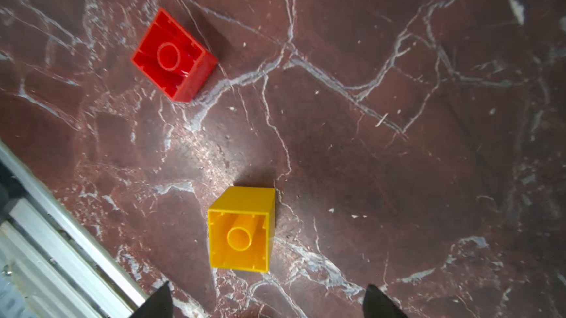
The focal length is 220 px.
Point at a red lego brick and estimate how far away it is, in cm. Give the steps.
Pixel: (170, 56)
Opposite edges: (151, 80), (192, 36)
Apparent span = √((192 - 151)² + (80 - 36)²) = 60 px
True span ≈ 3.1 cm
Distance from the camera = focal length · true span / apparent span = 220 · 3.1 / 60 = 11.4 cm
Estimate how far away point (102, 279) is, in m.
0.187
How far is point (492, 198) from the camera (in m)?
0.133
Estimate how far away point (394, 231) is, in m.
0.146
